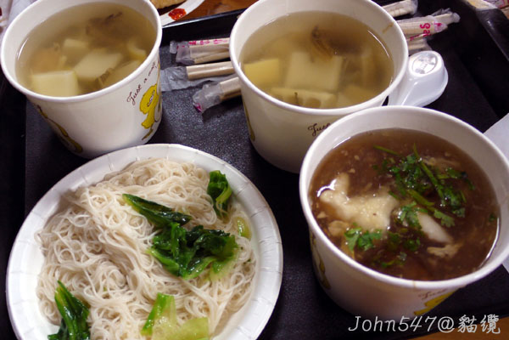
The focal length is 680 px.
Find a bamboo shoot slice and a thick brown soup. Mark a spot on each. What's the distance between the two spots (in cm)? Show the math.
Bamboo shoot slice: at (56, 83), depth: about 50.4 cm
Thick brown soup: at (406, 204), depth: about 44.5 cm
Offset in the image plane: about 26.2 cm
Depth offset = 50.4 - 44.5 = 5.9 cm
Total distance = sqrt(offset in the image plane^2 + depth offset^2) = sqrt(26.2^2 + 5.9^2) = 26.9 cm
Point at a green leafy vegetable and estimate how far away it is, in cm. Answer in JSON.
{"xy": [185, 241], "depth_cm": 47.9}
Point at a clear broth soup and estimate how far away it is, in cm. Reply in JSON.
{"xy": [317, 60], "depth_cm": 52.0}
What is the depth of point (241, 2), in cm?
67.2
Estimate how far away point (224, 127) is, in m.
0.56
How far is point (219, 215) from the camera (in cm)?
50.6
